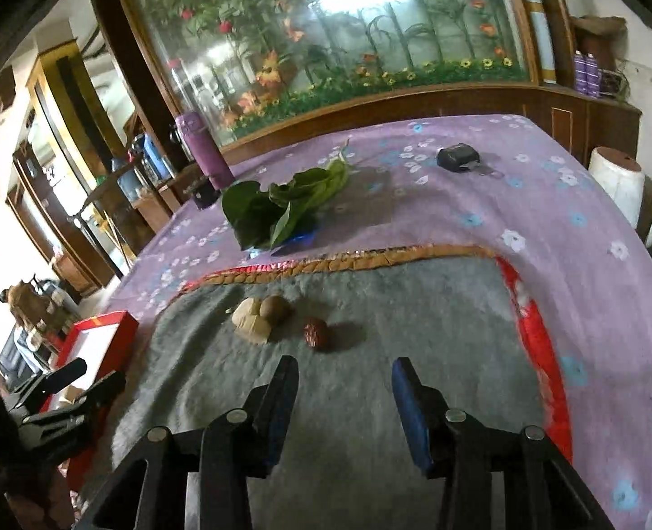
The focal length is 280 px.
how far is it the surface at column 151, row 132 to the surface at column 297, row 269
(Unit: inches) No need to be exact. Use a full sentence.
Between the surface at column 151, row 132 and the surface at column 297, row 269, the distance is 67 inches.
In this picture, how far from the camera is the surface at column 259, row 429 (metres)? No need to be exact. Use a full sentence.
The distance from the camera to the surface at column 259, row 429 is 0.07 metres.
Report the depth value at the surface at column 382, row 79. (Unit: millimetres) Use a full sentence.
The surface at column 382, row 79 lies at roughly 1057 millimetres from the camera.
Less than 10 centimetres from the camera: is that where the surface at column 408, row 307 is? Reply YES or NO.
NO
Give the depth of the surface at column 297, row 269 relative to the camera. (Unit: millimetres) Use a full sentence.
The surface at column 297, row 269 sits 269 millimetres from the camera.
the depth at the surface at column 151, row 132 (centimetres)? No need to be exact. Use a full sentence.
Seen from the camera, the surface at column 151, row 132 lies at a depth of 132 centimetres.
